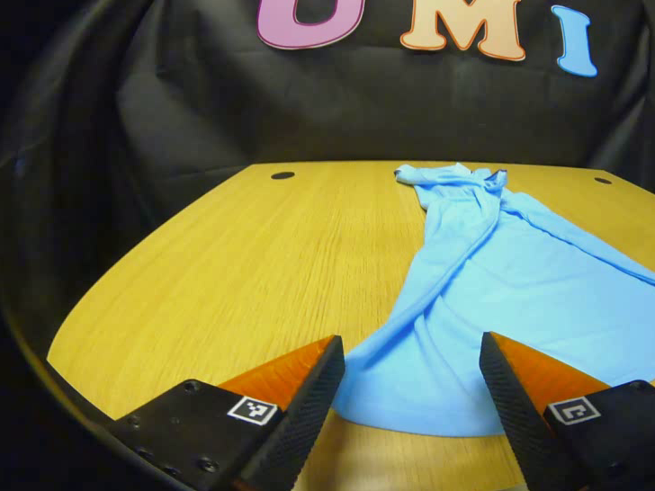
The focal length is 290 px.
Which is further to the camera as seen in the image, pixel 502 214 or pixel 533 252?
pixel 502 214

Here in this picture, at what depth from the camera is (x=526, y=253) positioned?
0.243 metres

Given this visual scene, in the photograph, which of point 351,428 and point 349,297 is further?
point 349,297

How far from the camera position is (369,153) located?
2.140 feet

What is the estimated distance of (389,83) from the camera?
541mm

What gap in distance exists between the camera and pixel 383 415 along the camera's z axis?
0.136m

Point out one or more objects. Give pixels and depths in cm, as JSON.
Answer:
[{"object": "wooden worktop", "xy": [243, 252], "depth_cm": 32.8}]

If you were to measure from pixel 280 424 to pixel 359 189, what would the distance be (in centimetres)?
45.2

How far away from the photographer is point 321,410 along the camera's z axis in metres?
0.105

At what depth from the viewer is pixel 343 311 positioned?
0.225 metres

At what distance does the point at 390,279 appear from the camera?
25.6 cm

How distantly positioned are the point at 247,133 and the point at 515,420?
0.757 metres

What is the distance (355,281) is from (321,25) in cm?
63.6

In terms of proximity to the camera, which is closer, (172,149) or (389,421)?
(389,421)

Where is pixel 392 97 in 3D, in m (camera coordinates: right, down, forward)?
(0.128, -0.380, 0.561)

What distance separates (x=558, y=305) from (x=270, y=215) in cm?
37.9

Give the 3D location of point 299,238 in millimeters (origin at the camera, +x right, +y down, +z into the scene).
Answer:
(-34, -9, 344)

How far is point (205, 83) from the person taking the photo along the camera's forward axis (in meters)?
0.585
